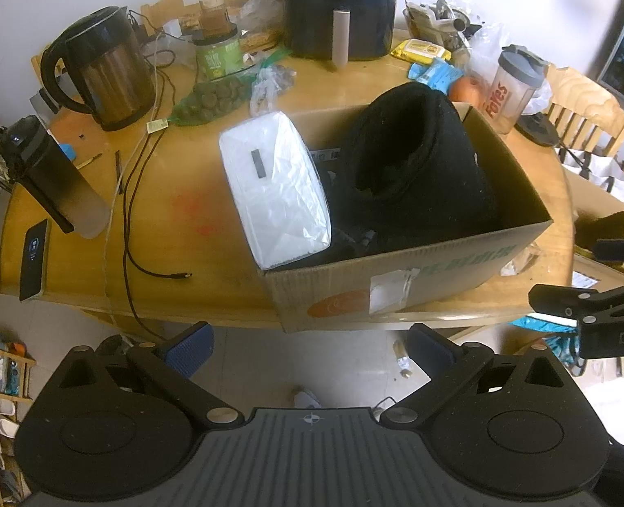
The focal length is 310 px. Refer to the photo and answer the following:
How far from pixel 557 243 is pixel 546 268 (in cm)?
6.7

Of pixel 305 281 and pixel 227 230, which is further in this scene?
pixel 227 230

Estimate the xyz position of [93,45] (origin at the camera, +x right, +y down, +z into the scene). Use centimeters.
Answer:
(-39.9, -38.1, 34.3)

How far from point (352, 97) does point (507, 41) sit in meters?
0.432

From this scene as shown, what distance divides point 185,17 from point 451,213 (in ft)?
3.118

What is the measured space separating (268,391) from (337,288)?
35.45 inches

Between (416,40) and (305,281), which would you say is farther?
(416,40)

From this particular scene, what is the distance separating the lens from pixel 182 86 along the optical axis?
1.886ft

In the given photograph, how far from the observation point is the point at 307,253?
0.185 metres

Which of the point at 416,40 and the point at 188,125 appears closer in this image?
the point at 188,125

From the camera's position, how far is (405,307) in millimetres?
334

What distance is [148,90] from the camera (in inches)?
20.65

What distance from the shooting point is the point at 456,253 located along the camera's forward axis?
0.217m

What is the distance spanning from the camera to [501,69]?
0.384 meters

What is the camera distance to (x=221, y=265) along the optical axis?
1.265ft

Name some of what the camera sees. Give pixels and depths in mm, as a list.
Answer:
- white pack [273,187]: 177 mm

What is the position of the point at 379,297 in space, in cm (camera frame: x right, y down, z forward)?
(6.1, 4.0, 27.1)

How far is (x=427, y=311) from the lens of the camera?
1.148 feet
